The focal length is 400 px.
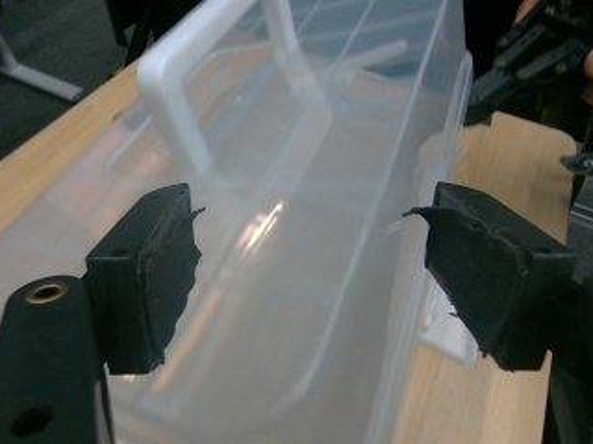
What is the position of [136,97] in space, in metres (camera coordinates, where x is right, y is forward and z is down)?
(-0.214, 0.530, -0.167)

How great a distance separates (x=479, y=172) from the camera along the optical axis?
18.81 inches

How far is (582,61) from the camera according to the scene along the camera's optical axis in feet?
0.89

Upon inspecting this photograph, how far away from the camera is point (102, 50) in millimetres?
1711

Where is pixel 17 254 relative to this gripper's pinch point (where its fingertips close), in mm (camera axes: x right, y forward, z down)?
(-264, 260, 35)

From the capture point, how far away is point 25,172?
44.4 cm

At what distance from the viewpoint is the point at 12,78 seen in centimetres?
156.0

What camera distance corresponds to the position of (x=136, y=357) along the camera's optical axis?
7.6 cm

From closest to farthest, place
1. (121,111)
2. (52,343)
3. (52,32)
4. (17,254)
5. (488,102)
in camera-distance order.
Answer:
(52,343), (488,102), (17,254), (121,111), (52,32)

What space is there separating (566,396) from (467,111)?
0.839ft

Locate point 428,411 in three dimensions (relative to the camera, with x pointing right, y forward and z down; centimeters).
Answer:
(10.4, 31.9, 15.0)

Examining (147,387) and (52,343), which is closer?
(52,343)

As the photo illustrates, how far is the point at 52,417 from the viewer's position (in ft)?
0.15

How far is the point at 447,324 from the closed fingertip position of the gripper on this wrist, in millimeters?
296

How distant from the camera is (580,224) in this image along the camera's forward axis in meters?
1.24

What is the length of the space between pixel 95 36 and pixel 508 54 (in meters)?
1.96

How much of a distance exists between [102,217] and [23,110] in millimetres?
1420

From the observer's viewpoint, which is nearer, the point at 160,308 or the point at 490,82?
the point at 160,308

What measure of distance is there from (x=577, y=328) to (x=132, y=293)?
0.08m

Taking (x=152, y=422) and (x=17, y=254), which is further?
(x=17, y=254)

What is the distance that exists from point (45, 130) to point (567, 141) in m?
0.66

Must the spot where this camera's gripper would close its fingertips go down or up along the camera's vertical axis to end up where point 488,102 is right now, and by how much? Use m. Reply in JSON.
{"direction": "up", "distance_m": 0.079}

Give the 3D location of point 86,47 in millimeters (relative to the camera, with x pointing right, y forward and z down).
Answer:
(-921, 1725, -766)

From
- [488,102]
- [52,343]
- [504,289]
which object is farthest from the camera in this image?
[488,102]

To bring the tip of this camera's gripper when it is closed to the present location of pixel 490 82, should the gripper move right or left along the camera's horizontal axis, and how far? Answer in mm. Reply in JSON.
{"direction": "right", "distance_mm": 137}

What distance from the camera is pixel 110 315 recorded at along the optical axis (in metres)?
0.07

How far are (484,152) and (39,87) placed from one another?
5.389ft
